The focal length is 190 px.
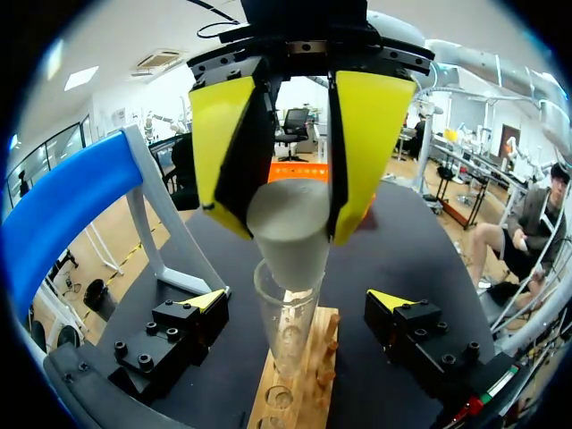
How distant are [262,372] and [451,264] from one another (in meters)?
0.41

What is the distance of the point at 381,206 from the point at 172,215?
49.0cm

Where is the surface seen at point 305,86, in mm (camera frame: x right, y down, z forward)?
(254, -3498, 3909)

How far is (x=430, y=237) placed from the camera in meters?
0.38

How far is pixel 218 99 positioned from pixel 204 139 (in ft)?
0.07

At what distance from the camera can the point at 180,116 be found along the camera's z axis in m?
2.23

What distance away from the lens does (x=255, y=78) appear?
0.07m

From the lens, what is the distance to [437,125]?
3664mm

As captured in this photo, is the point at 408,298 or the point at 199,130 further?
the point at 408,298

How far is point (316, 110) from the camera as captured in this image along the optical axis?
3513 millimetres

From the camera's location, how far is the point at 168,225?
0.616 ft

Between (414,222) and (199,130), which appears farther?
(414,222)

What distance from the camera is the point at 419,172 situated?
1965mm

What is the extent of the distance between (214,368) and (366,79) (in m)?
0.31

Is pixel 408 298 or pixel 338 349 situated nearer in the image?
pixel 338 349

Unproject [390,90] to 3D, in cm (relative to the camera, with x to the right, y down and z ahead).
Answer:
(4.3, -6.1, 6.3)

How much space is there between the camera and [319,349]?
0.635 feet
